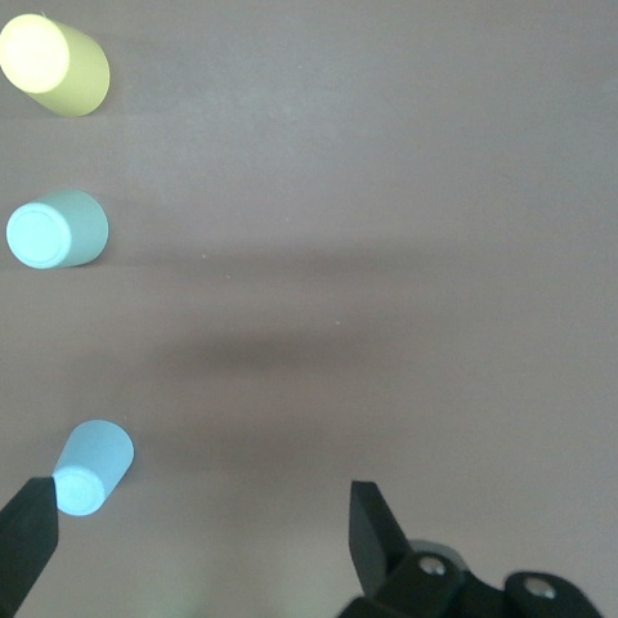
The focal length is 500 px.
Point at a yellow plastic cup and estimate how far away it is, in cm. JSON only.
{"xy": [50, 61], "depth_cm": 38.7}
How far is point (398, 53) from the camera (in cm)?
45.4
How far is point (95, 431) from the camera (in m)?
0.542
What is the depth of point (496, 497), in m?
0.575
